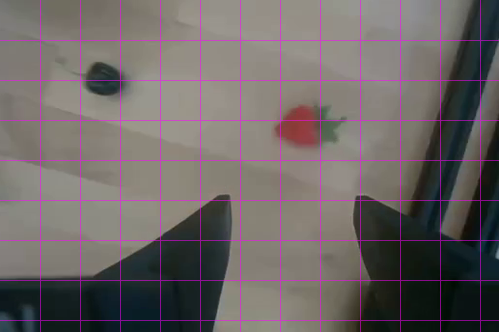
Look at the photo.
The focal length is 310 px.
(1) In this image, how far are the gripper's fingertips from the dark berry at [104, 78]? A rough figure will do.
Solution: 20 centimeters.
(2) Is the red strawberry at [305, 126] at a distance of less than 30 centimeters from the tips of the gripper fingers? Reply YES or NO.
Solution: YES.
